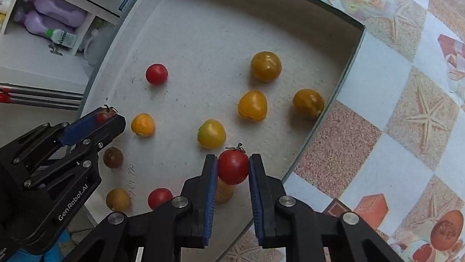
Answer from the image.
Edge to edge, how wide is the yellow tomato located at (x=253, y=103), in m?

0.020 m

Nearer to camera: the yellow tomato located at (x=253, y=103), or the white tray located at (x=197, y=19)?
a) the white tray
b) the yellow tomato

b) the yellow tomato

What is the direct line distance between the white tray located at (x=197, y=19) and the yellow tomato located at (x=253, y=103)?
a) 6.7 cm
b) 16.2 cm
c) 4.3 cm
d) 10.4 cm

d) 10.4 cm

